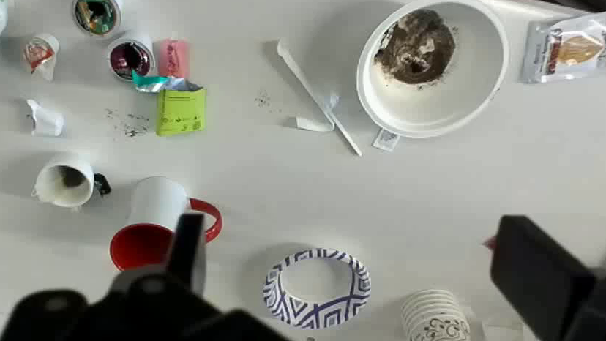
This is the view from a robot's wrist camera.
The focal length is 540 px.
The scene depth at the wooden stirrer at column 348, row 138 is 664 millimetres.
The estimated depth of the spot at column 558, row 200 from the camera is 745 millimetres.
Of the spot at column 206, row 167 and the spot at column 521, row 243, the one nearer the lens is the spot at column 521, row 243.
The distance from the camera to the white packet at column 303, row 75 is 615 millimetres.
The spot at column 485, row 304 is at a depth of 843 millimetres.
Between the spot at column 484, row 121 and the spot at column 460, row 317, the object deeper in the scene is the spot at column 460, row 317.
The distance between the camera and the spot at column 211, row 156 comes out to 661 millimetres.
